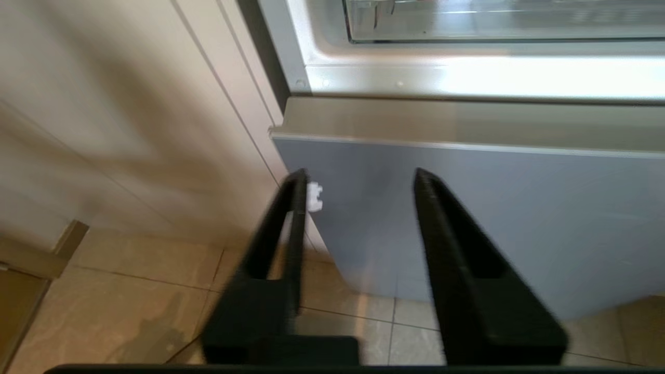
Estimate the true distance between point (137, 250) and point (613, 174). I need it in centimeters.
136.7
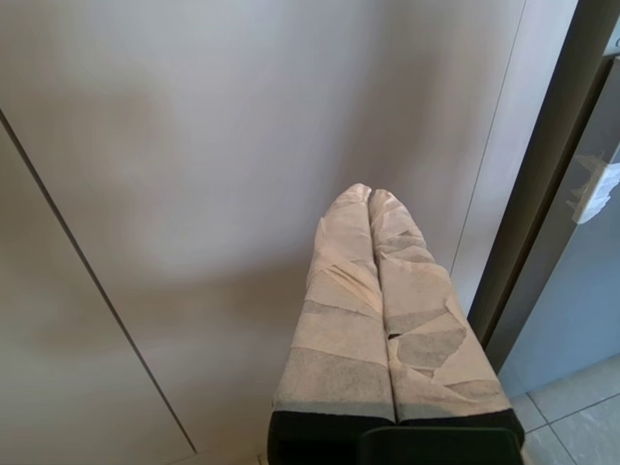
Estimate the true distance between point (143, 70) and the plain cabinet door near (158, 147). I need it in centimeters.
6.6
